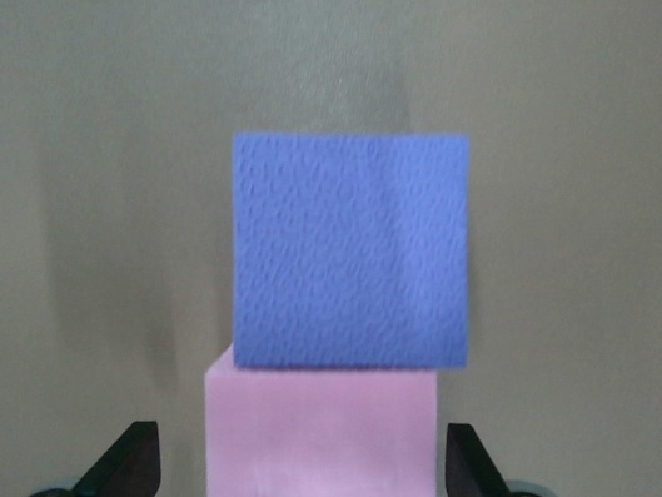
Compute the depth of the spot at pixel column 367, row 322 in camera coordinates. Answer in mm. 122 millimetres.
Compute the depth of the spot at pixel column 40, row 387 in camera coordinates. Answer in mm. 179 millimetres.
Compute the depth of the spot at pixel column 389, row 467 in camera coordinates. Answer in mm. 122 millimetres.
